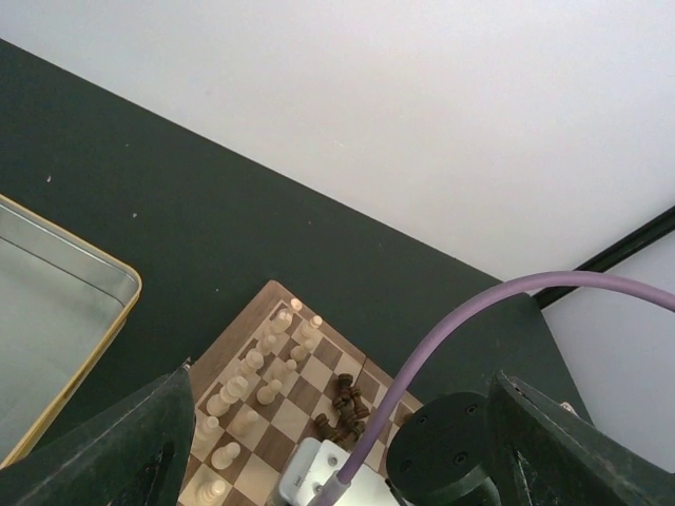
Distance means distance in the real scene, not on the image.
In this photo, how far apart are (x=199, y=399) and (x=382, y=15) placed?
0.489 meters

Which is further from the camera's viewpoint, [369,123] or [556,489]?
[369,123]

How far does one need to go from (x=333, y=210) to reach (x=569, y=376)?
57.0 cm

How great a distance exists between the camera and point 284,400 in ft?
1.279

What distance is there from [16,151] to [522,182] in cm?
72.6

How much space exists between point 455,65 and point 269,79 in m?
0.258

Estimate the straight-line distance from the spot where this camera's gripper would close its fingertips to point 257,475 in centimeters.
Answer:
28.8

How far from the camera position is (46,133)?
451 millimetres

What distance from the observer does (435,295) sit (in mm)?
702

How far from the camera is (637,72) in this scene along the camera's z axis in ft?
1.932

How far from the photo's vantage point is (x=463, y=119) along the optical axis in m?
0.632

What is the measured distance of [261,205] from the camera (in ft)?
1.919

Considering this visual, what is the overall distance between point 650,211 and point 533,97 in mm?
403

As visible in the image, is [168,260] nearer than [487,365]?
Yes

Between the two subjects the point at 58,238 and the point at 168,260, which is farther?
the point at 168,260

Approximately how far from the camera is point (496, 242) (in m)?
0.841

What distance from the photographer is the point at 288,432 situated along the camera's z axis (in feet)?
1.221

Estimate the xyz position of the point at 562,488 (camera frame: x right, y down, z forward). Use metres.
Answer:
(0.037, 0.038, 0.068)

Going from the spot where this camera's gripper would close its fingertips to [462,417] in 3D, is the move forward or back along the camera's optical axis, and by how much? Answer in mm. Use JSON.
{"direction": "forward", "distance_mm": 88}

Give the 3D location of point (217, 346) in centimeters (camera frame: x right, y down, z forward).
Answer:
(-11.3, 8.5, 38.5)

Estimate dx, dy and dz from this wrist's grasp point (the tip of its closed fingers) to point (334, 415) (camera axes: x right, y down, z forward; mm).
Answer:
(-5, 127, 315)

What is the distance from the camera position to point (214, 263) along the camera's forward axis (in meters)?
0.472

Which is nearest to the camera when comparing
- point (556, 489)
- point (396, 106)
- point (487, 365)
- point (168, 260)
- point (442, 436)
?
point (556, 489)

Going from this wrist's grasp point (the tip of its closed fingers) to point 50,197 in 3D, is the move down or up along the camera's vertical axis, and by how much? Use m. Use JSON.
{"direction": "up", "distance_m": 0.091}

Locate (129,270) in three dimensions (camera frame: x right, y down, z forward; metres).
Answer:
(-0.176, 0.012, 0.345)

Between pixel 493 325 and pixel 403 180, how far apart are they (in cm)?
31.0

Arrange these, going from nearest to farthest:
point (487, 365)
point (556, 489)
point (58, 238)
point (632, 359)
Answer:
point (556, 489), point (58, 238), point (487, 365), point (632, 359)
